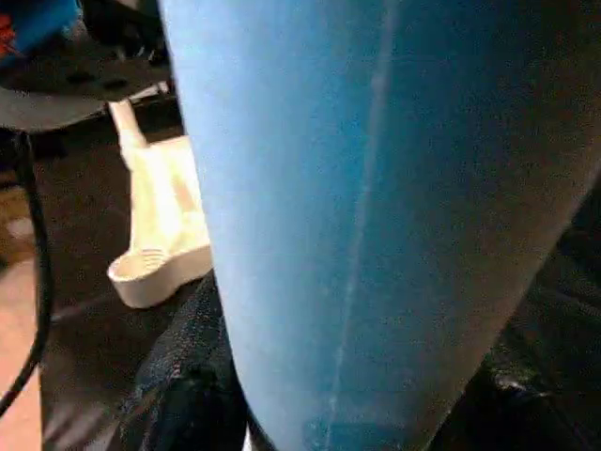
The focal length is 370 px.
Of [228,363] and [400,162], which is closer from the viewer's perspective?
[400,162]

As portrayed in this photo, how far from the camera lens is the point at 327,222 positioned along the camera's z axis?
3.8cm

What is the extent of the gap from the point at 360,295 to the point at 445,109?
0.073 ft

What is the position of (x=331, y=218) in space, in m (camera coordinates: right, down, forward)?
(0.003, -0.001, 0.038)

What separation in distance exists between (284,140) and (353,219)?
1.0 centimetres

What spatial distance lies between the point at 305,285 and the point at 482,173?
0.88 inches

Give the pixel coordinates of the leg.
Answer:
[375, 206]

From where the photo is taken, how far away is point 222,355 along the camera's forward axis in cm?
6.8

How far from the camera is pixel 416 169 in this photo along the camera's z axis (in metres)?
0.034

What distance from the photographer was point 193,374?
6.3 centimetres

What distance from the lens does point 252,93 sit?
34 mm

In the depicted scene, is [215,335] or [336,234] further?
[215,335]

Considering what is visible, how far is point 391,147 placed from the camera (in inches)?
1.30

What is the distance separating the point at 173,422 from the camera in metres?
0.057

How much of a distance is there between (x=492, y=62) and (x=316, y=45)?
0.014m

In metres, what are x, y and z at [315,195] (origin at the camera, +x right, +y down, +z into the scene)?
(0.002, -0.003, 0.037)

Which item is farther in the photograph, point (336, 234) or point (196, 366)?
point (196, 366)

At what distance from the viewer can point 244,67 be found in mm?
33
